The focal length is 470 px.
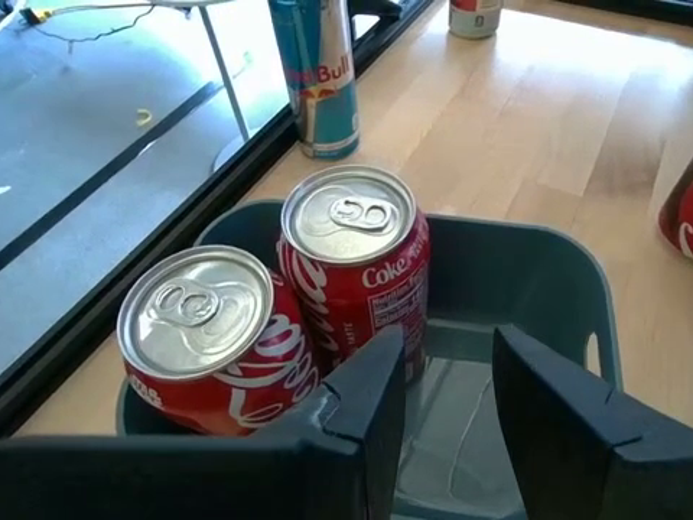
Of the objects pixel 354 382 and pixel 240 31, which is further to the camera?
pixel 240 31

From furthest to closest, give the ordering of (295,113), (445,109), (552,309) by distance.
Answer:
(445,109)
(295,113)
(552,309)

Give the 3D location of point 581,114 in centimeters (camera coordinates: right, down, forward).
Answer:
(21.2, -13.1, 40.4)

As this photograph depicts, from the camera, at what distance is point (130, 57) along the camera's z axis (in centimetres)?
225.3

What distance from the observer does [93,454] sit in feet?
0.120

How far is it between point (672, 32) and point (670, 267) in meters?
0.332

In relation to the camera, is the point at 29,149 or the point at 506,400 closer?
the point at 506,400

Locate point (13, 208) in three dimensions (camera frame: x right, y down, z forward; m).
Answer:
(-1.139, -0.176, 1.712)

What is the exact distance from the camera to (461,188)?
36.4 centimetres

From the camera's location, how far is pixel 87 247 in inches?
61.44

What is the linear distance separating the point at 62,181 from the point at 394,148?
1.744 metres

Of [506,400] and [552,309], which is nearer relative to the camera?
[506,400]

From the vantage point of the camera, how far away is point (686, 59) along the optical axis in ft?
1.446

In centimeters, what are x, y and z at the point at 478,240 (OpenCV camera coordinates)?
(7.1, -1.0, 24.7)

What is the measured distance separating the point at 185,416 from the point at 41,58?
2749 millimetres

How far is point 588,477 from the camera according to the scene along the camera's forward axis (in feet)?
0.187

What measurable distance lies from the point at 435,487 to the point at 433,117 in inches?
12.21

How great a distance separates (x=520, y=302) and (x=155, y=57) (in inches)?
94.26

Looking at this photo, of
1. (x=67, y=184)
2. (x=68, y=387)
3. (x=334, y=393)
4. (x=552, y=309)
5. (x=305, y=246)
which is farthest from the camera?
(x=67, y=184)

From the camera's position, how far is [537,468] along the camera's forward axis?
0.242 ft

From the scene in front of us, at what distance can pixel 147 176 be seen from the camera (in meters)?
1.732

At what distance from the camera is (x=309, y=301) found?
0.618 feet

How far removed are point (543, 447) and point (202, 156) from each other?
1.829m
